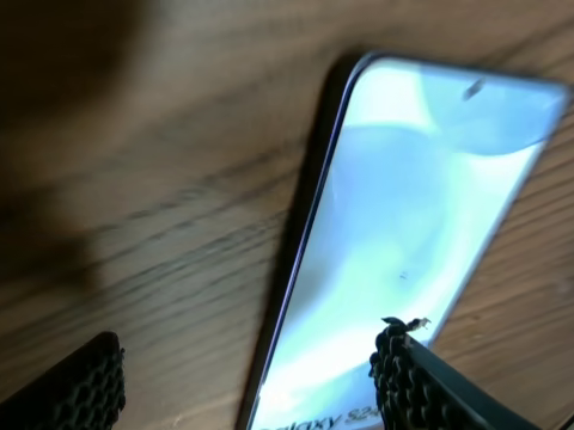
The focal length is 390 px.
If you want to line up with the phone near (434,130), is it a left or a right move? Confirmed: right.
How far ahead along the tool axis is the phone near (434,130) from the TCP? Roughly 1.1 inches ahead of the tips.
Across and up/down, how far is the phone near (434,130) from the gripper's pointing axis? Go 2.0 inches right and 1.9 inches up.
